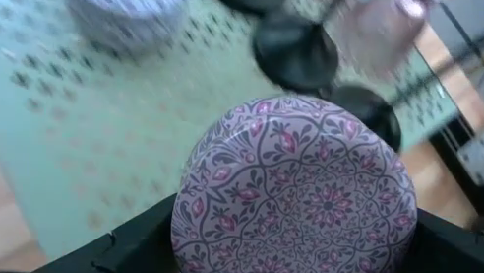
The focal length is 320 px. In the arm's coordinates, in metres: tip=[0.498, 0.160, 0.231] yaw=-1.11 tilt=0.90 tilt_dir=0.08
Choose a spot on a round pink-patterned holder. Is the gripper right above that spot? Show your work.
Round pink-patterned holder: pixel (295, 208)
Where the gripper would land: (283, 207)
Offset right in the image ≈ -0.012 m (measured parallel to the ground, though from here the point appears right of the landing spot)
Offset up in the image ≈ -0.009 m
Image right, in the arm's axes = (cos(yaw), sin(yaw)) = (cos(-1.11), sin(-1.11)) = (0.445, -0.896)
Image up, in the arm's axes = (-sin(yaw), cos(yaw)) = (0.896, 0.445)
Move = offset right * image right + offset up * image up = -0.012 * (0.445, -0.896) + (-0.009) * (0.896, 0.445) = (-0.013, 0.007) m
Goal = tip + move = (0.498, 0.160) + (-0.013, 0.007) = (0.485, 0.167) m
Distance to move = sqrt((-0.013)^2 + 0.007^2) = 0.015 m
Lined up (within 0.02 m)? 0.015 < 0.02, so yes
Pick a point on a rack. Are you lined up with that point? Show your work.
Rack: pixel (53, 140)
Where the gripper would land: (283, 207)
Offset right in the image ≈ -0.086 m
Offset up in the image ≈ 0.043 m
Image right, in the arm's axes = (cos(yaw), sin(yaw)) = (cos(-1.11), sin(-1.11)) = (0.445, -0.896)
Image up, in the arm's axes = (-sin(yaw), cos(yaw)) = (0.896, 0.445)
Move = offset right * image right + offset up * image up = -0.086 * (0.445, -0.896) + 0.043 * (0.896, 0.445) = (0.000, 0.096) m
Goal = tip + move = (0.498, 0.160) + (0.000, 0.096) = (0.498, 0.256) m
Distance to move = sqrt(0.000^2 + 0.096^2) = 0.096 m
Lined up (within 0.02 m)? 0.096 >= 0.02, so no
